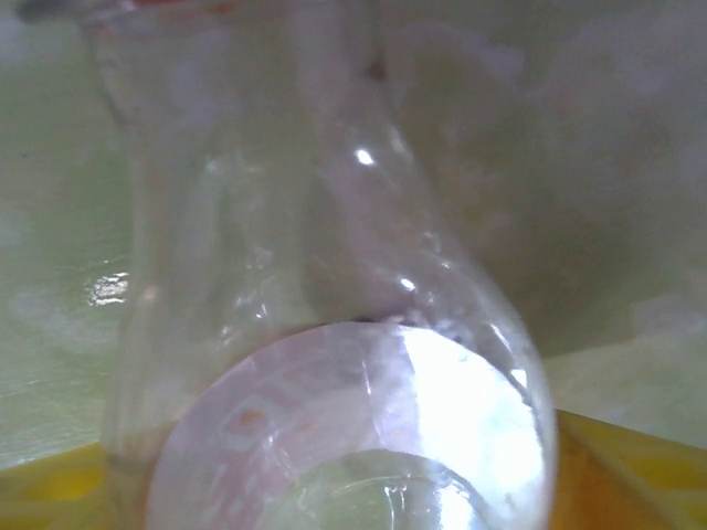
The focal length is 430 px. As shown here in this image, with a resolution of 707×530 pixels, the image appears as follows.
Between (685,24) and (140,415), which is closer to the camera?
(685,24)

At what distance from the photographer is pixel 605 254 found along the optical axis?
0.093m

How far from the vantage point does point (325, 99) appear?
73 millimetres

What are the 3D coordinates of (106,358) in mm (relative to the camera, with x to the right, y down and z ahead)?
(-57, 21, 97)

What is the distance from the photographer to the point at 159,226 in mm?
83

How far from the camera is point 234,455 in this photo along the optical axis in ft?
0.254

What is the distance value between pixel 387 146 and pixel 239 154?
2.7cm

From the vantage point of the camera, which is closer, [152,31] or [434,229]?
[152,31]

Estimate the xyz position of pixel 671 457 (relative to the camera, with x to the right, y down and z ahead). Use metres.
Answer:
(0.052, 0.032, 0.070)

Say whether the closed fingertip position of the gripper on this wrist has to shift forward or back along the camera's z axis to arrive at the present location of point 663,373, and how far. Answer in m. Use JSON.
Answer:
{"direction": "forward", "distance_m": 0.021}

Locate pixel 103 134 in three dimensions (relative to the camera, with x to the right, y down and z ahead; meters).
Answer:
(-0.043, -0.023, 0.073)

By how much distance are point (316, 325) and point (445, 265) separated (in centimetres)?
3.1

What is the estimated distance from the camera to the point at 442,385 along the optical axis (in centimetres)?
8.1

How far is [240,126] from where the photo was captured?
7.5cm

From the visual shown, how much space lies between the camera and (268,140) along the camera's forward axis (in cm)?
7.7

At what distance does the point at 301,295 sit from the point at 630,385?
0.304ft

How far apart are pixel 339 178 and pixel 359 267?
0.064 ft

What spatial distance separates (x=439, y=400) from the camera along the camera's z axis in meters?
0.081

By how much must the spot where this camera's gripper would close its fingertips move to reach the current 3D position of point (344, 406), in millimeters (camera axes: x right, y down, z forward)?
(-4, -10, -13)

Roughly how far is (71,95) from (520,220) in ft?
0.276

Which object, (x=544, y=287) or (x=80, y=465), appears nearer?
(x=80, y=465)

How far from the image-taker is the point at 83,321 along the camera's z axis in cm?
9.2

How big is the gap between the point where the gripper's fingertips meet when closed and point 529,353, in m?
0.046

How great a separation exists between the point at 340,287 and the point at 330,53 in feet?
0.148

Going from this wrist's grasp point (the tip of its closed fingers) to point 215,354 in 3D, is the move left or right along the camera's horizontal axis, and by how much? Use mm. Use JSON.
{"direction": "left", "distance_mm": 33}
